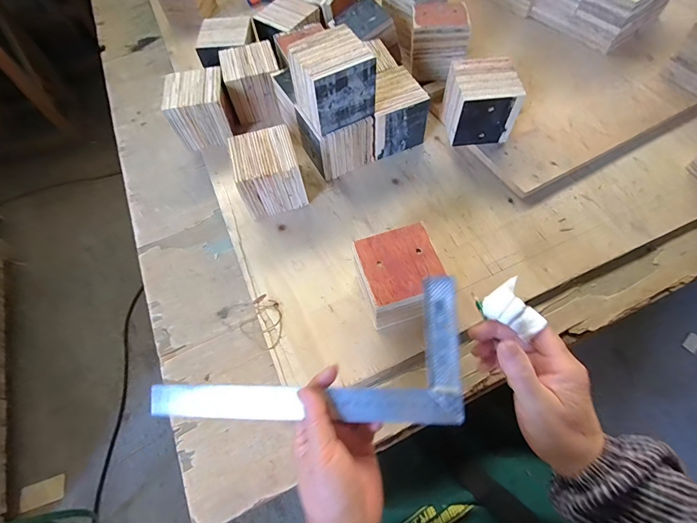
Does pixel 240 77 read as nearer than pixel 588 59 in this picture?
Yes

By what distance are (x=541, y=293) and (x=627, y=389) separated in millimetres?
884

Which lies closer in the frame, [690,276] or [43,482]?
[690,276]

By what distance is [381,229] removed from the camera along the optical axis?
546 millimetres

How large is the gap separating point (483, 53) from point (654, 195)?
442 mm

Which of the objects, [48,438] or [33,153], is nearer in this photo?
[48,438]

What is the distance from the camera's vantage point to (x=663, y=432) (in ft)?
3.364

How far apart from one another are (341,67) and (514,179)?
307mm

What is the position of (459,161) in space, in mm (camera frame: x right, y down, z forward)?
(186, -169, 606)

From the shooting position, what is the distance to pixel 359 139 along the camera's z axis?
1.819 feet

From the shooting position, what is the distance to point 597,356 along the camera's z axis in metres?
1.104

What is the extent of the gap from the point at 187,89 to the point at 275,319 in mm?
411

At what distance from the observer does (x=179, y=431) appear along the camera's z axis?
45.0cm

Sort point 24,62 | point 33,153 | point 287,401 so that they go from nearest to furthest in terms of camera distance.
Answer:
point 287,401
point 24,62
point 33,153

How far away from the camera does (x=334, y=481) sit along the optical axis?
294mm

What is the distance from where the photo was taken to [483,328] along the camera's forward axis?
34.4cm

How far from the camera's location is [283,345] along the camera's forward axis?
0.476 metres

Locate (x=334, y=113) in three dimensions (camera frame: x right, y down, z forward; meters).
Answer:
(-0.019, -0.206, 0.500)

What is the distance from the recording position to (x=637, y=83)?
2.204 feet

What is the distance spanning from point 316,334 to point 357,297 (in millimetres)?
75

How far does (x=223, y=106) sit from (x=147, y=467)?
3.052 feet

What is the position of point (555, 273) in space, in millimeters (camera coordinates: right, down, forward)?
(286, 16, 497)

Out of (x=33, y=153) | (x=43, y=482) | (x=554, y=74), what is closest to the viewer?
(x=554, y=74)
